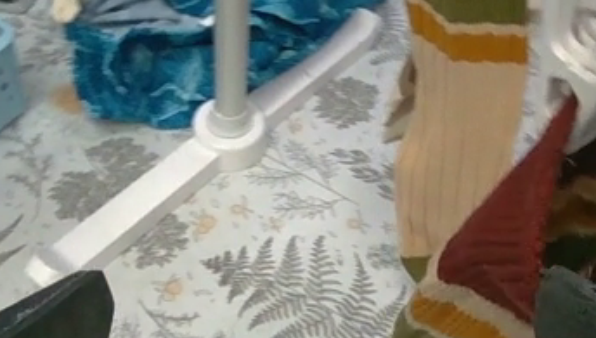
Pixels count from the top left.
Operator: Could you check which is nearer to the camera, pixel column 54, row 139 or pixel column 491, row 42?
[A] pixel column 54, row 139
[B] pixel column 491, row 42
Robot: B
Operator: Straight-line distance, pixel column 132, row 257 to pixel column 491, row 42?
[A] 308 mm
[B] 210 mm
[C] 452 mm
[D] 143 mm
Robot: A
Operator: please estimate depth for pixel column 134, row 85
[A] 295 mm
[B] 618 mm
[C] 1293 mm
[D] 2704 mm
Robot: B
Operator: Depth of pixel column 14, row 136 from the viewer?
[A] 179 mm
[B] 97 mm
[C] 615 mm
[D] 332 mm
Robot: C
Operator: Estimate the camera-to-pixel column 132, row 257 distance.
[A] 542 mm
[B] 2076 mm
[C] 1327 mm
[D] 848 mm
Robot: A
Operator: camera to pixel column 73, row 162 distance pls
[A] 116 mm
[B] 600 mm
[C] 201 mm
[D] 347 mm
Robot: B
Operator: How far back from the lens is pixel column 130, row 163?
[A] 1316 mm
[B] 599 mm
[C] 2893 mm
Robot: B
